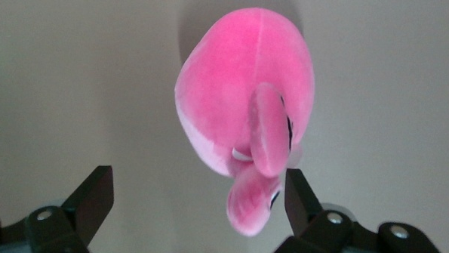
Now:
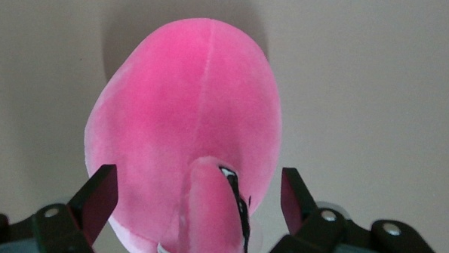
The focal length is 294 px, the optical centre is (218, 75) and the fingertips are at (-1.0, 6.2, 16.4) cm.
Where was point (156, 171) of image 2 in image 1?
[230, 100]
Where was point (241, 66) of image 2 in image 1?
[283, 37]
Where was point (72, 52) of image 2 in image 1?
[155, 39]
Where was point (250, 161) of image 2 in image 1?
[292, 97]
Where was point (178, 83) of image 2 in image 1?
[241, 48]
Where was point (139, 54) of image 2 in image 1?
[213, 32]
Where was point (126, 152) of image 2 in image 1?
[210, 91]
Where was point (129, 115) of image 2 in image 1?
[210, 69]
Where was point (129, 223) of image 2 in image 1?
[213, 136]
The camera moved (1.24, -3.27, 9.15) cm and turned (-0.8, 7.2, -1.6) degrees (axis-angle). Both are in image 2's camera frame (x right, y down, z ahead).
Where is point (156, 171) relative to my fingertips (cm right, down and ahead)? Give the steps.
Match in image 1: (230, 100)
Lens distortion: small
With the camera's turn undone = (230, 100) rotated by (0.8, -7.2, 1.6) degrees = (192, 96)
Disparity in y = 96 - 171 = -75 px
Pixels from centre = 96 - 75 = 21 px
Depth = (focal length * move down - pixels from centre * move ahead) / disparity = (294 * (-3.27) - 21 * 9.15) / (-75) = (-961.38 - 192.15) / (-75) = -1153.53 / (-75) = 15.4 cm
Right of the camera = (x - centre x) * depth / focal length = (156 - 218) * 15.4 / 294 = -3.2 cm
Down from the camera = (y - centre y) * depth / focal length = (171 - 75) * 15.4 / 294 = 5.0 cm
From the fingertips = (right, down, depth) - fingertips = (-3.2, 5.0, 15.4) - (-1.0, 6.2, 16.4) = (-2.2, -1.2, -1.0) cm
Between the fingers? maybe
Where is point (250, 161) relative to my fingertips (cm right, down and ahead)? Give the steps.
Match in image 1: (292, 97)
Lens distortion: small
With the camera's turn undone = (292, 97) rotated by (0.8, -7.2, 1.6) degrees = (253, 94)
Disparity in y = 94 - 161 = -67 px
Pixels from centre = 94 - 75 = 19 px
Depth = (focal length * move down - pixels from centre * move ahead) / disparity = (294 * (-3.27) - 19 * 9.15) / (-67) = (-961.38 - 173.85) / (-67) = -1135.23 / (-67) = 16.9 cm
Right of the camera = (x - centre x) * depth / focal length = (250 - 218) * 16.9 / 294 = 1.8 cm
Down from the camera = (y - centre y) * depth / focal length = (161 - 75) * 16.9 / 294 = 4.9 cm
From the fingertips = (right, down, depth) - fingertips = (1.8, 4.9, 16.9) - (-1.0, 6.2, 16.4) = (2.8, -1.3, 0.5) cm
Between the fingers? maybe
